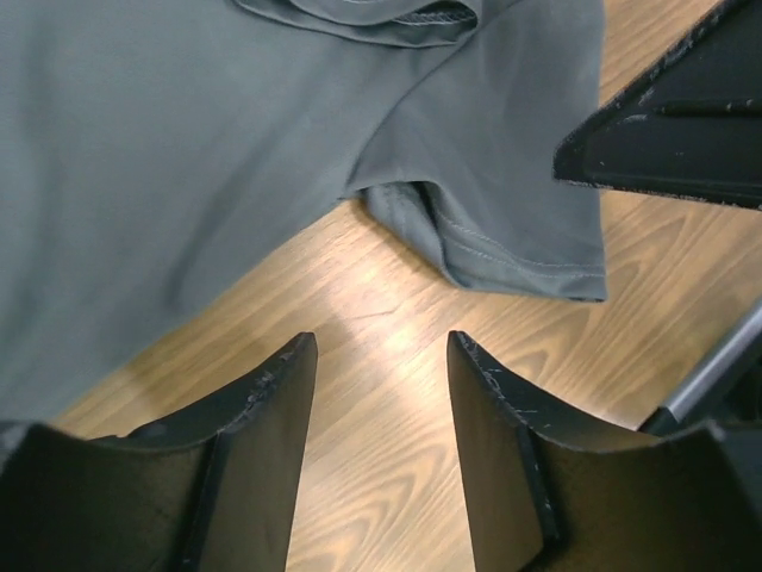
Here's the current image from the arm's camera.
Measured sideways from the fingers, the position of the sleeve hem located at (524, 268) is 0.069 meters right.
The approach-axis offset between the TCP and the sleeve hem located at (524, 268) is 0.061 meters.
